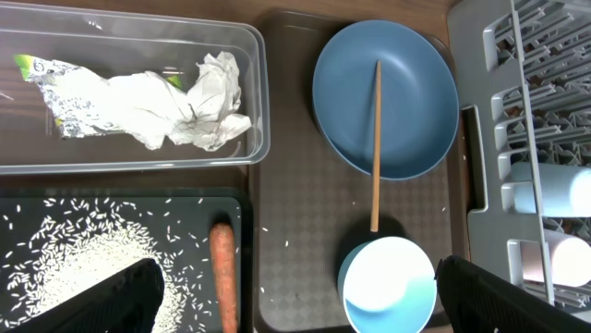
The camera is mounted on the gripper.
The span of the dark blue dish near <419, 93> from edge to edge is 19 cm.
As the crow flies, the light blue cup near <386, 273> to the dark blue dish near <419, 93> is 25 cm.
The dark blue dish near <419, 93> has a depth from the camera of 43 cm.
